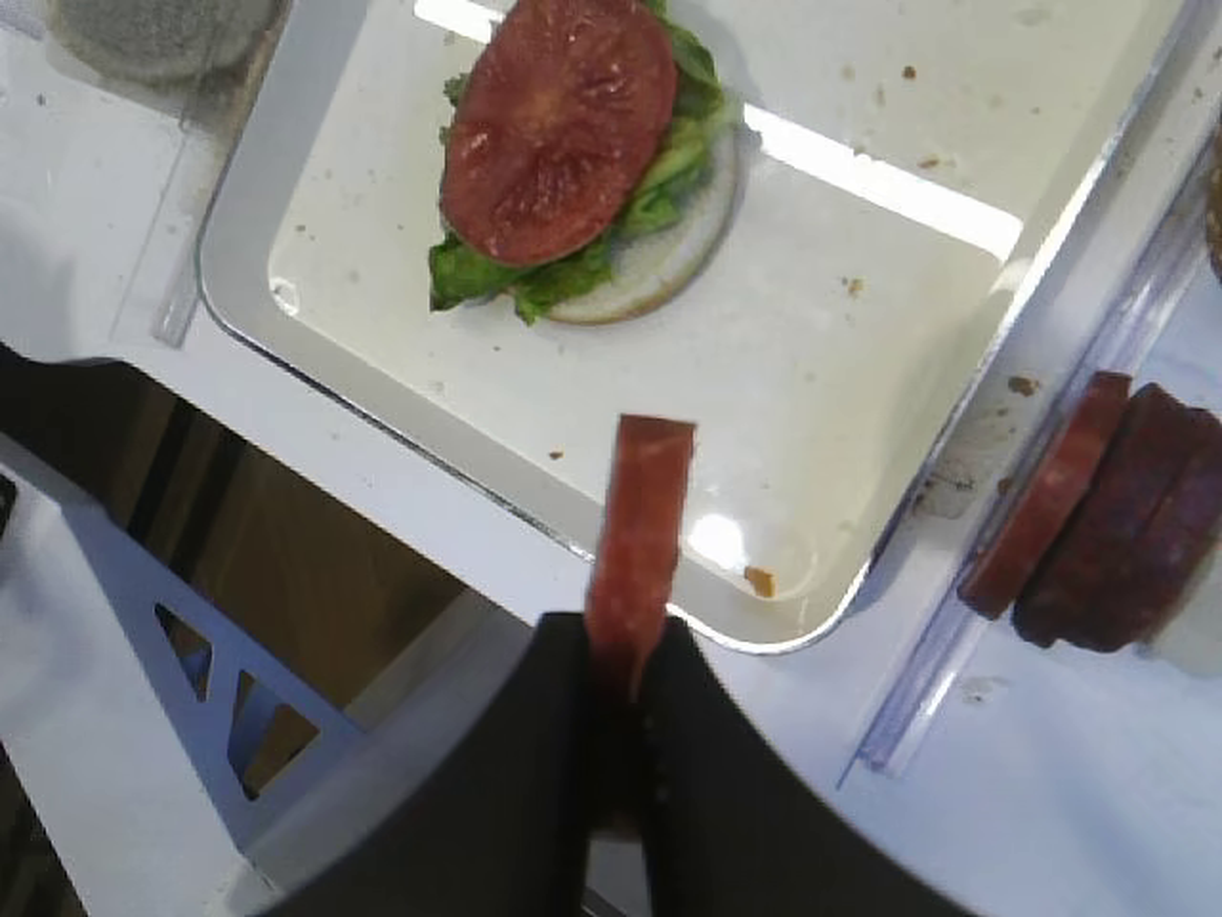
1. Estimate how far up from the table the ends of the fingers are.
17.1 cm
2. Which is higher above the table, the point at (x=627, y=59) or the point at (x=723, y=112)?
the point at (x=627, y=59)
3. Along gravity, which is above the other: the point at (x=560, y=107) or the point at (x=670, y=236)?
the point at (x=560, y=107)
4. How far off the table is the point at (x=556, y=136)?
4.2 cm
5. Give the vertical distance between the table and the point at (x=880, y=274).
0.0 cm
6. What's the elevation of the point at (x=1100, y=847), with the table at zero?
0.0 cm
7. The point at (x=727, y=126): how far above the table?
1.6 cm
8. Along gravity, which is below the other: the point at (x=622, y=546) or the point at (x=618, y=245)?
the point at (x=618, y=245)
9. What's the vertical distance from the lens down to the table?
28.3 cm
